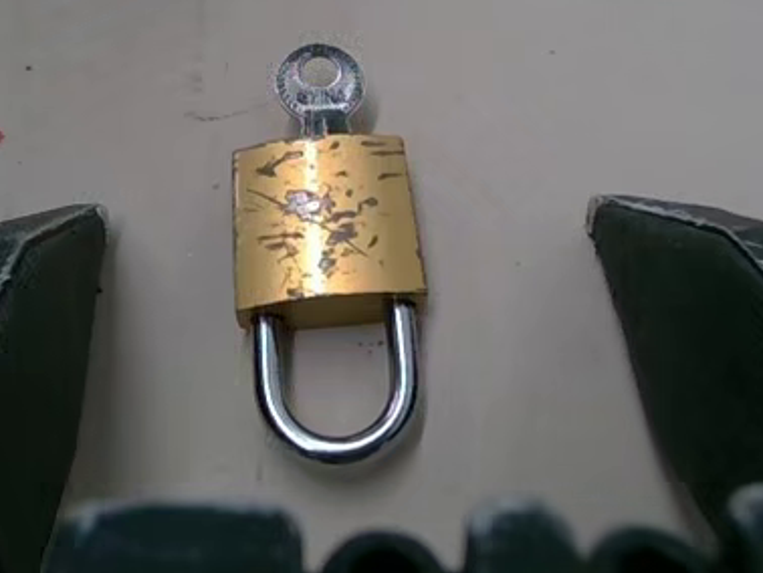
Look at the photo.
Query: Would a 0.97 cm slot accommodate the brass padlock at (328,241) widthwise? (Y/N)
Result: N
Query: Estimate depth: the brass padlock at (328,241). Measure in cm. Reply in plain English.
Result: The brass padlock at (328,241) appears at a camera distance of 9.6 cm.
